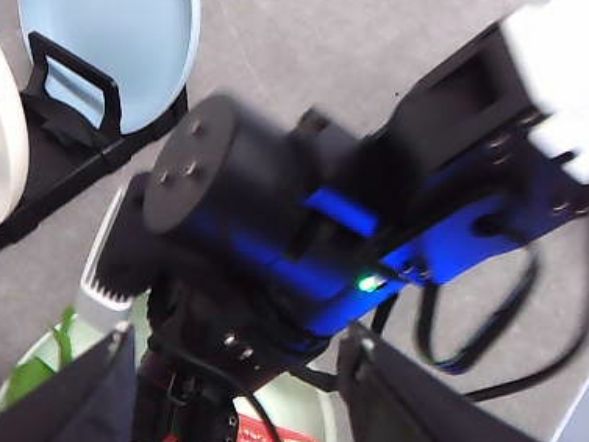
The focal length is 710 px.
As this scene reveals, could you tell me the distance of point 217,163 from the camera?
23.9cm

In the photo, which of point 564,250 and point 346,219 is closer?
point 346,219

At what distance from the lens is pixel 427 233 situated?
0.864 feet

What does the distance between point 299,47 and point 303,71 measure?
0.038 metres

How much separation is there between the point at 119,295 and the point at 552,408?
0.300 meters

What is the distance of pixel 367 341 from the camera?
0.397 ft

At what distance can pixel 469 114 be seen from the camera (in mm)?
243

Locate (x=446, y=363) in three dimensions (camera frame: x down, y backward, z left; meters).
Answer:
(0.083, -0.426, -0.088)

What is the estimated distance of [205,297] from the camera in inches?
11.03

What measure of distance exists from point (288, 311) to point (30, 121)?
417 millimetres

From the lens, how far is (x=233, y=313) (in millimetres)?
280

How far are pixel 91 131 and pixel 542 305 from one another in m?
0.373

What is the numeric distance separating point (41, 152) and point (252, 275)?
0.382 m

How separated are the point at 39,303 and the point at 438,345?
27.9cm

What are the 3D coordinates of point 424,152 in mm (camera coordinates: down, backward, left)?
(-24, -249, -45)

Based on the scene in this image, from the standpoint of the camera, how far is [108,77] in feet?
1.782

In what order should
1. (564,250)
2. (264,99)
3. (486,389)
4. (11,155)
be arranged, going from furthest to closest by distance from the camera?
(264,99) > (564,250) > (486,389) > (11,155)

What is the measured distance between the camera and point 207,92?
0.654 meters

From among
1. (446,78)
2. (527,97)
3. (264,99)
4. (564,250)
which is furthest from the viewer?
(264,99)

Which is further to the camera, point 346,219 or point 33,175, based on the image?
point 33,175

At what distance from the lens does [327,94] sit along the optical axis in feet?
2.158

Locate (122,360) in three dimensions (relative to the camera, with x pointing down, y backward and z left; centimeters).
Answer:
(2.3, -11.4, 2.8)

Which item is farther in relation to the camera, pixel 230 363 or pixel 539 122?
pixel 230 363
